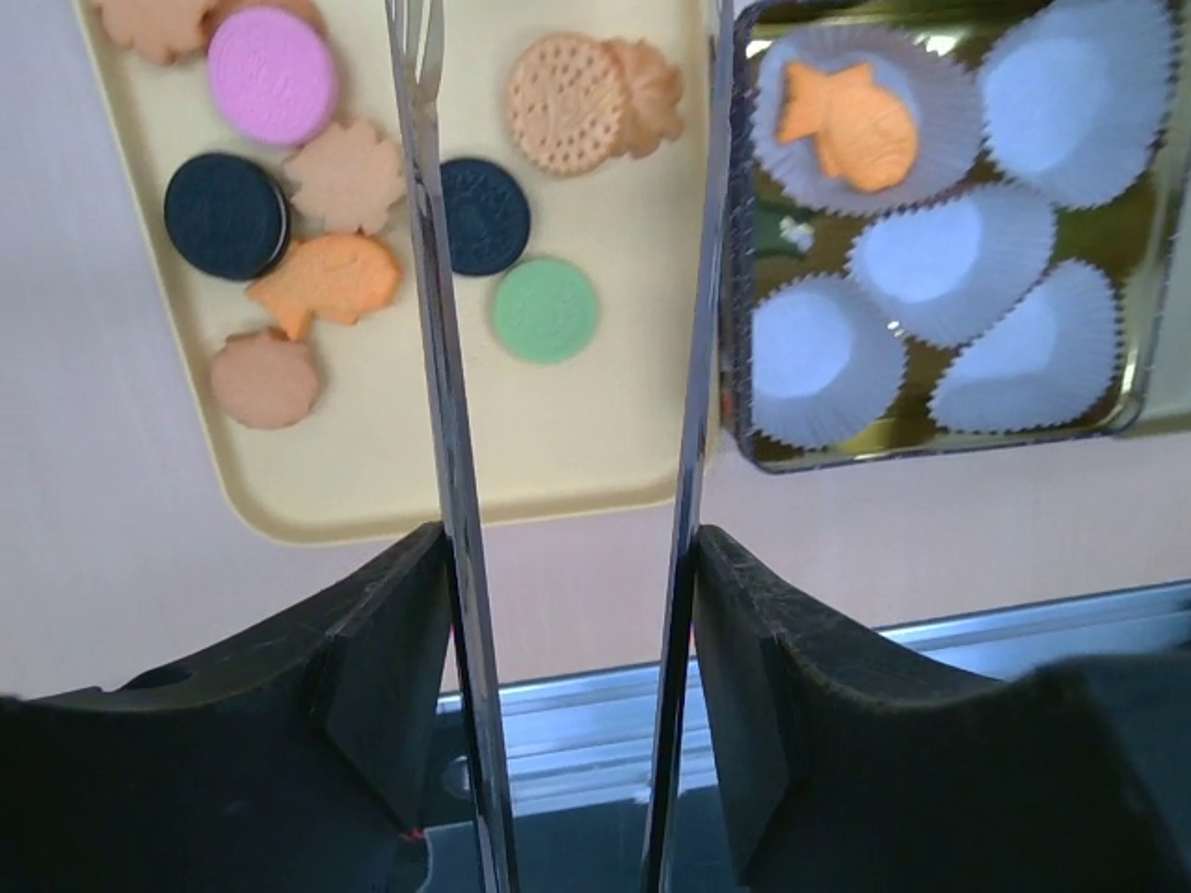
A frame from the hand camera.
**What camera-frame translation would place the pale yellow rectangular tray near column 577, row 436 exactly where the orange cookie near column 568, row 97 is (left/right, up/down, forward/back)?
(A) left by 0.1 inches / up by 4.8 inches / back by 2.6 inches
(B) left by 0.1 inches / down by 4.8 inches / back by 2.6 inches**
A

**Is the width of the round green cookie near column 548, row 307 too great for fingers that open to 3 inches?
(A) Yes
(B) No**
B

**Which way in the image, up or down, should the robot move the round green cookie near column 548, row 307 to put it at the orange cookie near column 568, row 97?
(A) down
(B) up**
B

